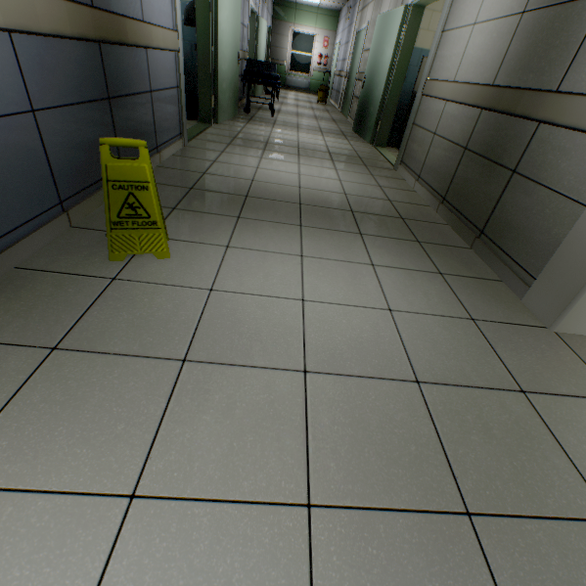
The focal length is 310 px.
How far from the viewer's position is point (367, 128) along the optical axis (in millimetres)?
6186

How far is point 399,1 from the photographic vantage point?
5.43 metres

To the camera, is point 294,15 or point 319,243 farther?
point 294,15

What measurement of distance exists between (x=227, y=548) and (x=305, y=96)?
651 inches

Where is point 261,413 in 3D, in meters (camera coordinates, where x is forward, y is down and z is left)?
(1.14, 0.44, 0.11)

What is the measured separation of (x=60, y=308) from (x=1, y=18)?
1.26 metres

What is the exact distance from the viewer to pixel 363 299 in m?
1.82

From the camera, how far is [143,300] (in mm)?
1552

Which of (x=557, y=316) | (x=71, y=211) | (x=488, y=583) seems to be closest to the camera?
(x=488, y=583)

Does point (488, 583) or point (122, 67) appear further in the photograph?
point (122, 67)

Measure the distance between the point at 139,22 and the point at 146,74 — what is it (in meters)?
0.39

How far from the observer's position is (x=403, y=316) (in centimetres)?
174

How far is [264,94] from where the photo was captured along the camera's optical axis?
39.1ft

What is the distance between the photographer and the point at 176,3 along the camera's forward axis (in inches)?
128

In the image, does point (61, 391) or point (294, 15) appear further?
point (294, 15)

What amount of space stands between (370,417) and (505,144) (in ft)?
8.03

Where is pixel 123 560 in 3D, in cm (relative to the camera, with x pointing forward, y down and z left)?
(78, 66, 41)

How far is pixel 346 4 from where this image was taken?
12.2 metres

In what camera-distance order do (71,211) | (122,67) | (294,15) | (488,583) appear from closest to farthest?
(488,583) < (71,211) < (122,67) < (294,15)

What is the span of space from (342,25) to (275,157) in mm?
12409

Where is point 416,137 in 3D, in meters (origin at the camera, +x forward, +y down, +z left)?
(4.11, -2.06, -1.64)

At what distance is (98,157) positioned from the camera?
7.43 ft

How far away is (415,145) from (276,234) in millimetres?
2905
